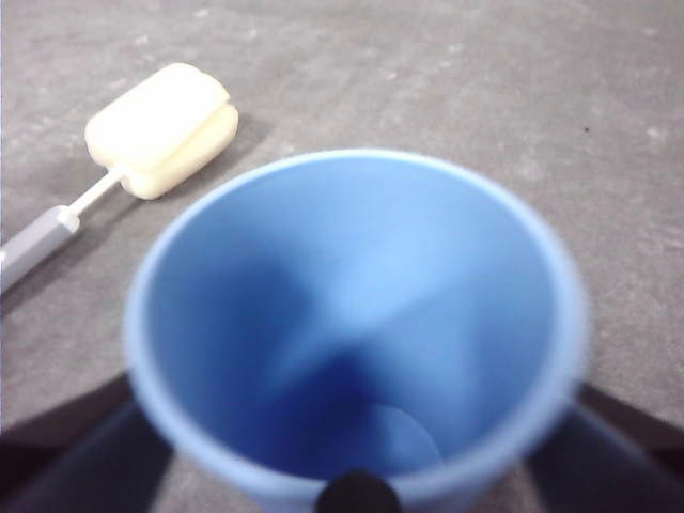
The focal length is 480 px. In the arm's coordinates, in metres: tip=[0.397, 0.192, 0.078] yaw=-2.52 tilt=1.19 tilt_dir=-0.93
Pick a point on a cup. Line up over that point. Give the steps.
Cup: at (353, 309)
Where the gripper would land: (352, 424)
Offset right in the image ≈ 0.001 m
Offset up in the image ≈ 0.013 m
Image right, in the arm's axes = (cos(yaw), sin(yaw)) = (cos(-2.52), sin(-2.52)) = (-0.813, -0.582)
Image up, in the arm's axes = (-sin(yaw), cos(yaw)) = (0.582, -0.813)
Move = offset right × image right + offset up × image up = 0.001 × (-0.813, -0.582) + 0.013 × (0.582, -0.813) = (0.007, -0.011) m
New position = tip + move = (0.397, 0.192) + (0.007, -0.011) = (0.404, 0.181) m
Length of the move = √(0.007² + (-0.011)²) = 0.013 m
Already lined up (within 0.02 m)? 0.013 < 0.02, so yes
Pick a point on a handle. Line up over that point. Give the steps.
Handle: at (56, 227)
Where the gripper would land: (352, 424)
Offset right in the image ≈ -0.146 m
Offset up in the image ≈ 0.102 m
Image right, in the arm's axes = (cos(yaw), sin(yaw)) = (cos(-2.52), sin(-2.52)) = (-0.813, -0.582)
Image up, in the arm's axes = (-sin(yaw), cos(yaw)) = (0.582, -0.813)
Move = offset right × image right + offset up × image up = -0.146 × (-0.813, -0.582) + 0.102 × (0.582, -0.813) = (0.178, 0.002) m
New position = tip + move = (0.397, 0.192) + (0.178, 0.002) = (0.575, 0.194) m
Length of the move = √(0.178² + 0.002²) = 0.178 m
Already lined up (within 0.02 m)? 0.178 ≥ 0.02, so no
